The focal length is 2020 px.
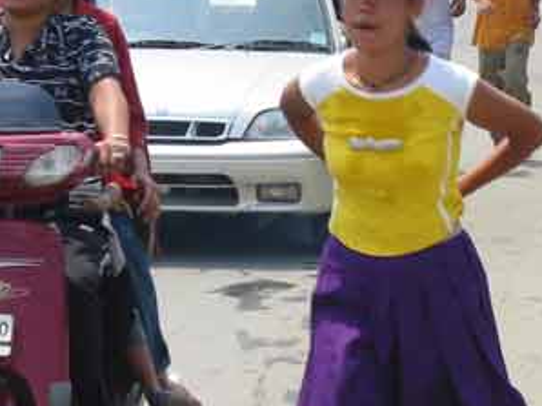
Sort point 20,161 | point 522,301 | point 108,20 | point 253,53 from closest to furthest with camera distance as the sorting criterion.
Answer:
point 20,161
point 108,20
point 522,301
point 253,53

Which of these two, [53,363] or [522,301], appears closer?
[53,363]

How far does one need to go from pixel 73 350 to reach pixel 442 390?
95cm

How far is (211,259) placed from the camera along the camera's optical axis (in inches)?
411

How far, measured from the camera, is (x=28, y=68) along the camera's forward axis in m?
5.43

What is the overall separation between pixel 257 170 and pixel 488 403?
5.38 meters

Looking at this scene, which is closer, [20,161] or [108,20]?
[20,161]

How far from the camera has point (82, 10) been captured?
5731mm

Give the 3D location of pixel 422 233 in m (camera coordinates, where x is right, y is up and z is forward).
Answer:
(0.37, -0.07, 4.90)

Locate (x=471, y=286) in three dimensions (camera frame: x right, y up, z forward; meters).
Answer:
(0.49, -0.20, 4.93)

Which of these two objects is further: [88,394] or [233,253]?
[233,253]

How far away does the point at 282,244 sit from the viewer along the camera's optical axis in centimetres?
1094

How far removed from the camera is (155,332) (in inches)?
218

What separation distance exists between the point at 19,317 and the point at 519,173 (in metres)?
9.46

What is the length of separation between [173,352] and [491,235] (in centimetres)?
347

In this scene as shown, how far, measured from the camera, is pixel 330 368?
192 inches

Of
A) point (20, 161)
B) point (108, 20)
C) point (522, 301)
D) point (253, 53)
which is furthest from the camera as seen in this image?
point (253, 53)

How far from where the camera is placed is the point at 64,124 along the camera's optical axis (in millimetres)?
5095

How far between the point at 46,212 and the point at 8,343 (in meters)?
0.47

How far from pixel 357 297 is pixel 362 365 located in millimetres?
167

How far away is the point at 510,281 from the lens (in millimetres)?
9867

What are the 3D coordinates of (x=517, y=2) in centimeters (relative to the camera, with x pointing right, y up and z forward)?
(178, 145, 1459)

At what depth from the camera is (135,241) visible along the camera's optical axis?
5492 mm
